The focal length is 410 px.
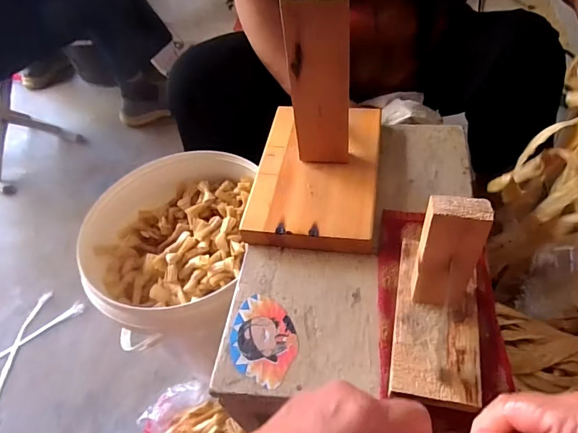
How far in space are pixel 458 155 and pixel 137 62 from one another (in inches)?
43.08

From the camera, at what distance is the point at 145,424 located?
742 mm

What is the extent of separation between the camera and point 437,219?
28.2cm

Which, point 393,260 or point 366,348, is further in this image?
point 393,260

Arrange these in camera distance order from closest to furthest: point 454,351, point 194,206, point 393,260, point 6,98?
point 454,351 → point 393,260 → point 194,206 → point 6,98

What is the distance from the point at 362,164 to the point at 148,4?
1001mm

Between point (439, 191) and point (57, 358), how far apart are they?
840 mm

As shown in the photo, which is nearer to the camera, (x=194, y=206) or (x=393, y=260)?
(x=393, y=260)

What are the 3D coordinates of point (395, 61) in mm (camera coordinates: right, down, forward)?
(196, -282, 721)

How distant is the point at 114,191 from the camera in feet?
2.24

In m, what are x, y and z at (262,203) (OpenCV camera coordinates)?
(-0.027, -0.015, 0.456)

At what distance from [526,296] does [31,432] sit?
2.939 ft

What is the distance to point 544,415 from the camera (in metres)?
0.21

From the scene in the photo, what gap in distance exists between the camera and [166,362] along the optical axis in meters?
0.87

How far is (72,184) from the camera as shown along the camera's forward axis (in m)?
1.22

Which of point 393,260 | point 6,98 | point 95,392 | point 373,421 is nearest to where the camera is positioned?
point 373,421

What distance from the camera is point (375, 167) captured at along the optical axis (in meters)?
0.47

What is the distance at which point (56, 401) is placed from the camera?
33.25 inches

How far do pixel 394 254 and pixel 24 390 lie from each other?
2.727ft

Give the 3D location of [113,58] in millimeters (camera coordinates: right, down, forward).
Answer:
(-508, -467, 1251)

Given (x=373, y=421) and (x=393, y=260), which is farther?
(x=393, y=260)

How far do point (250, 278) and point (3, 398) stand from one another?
0.74m

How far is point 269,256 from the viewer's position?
0.44 metres
